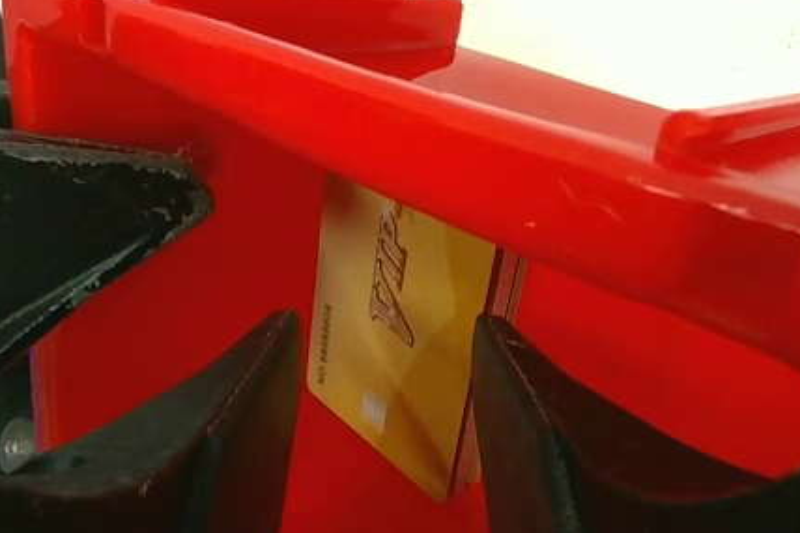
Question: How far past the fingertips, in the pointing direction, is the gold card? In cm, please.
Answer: 1.2 cm

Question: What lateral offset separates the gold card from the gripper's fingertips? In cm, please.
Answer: Right: 0.4 cm

